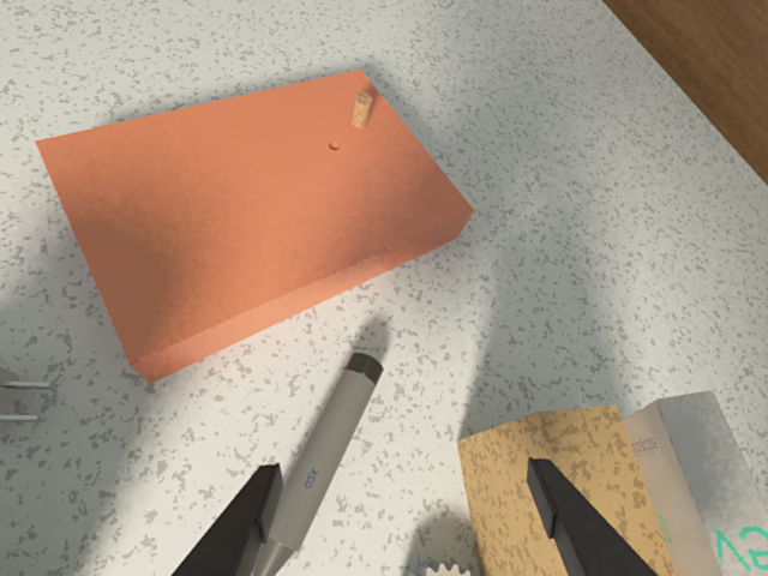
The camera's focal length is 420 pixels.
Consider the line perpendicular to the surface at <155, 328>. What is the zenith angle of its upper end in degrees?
0
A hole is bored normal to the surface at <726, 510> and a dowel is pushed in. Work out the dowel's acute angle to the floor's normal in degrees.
32
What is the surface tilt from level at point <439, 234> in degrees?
90
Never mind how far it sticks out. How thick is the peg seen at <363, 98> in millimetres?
10
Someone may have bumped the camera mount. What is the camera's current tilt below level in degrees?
60
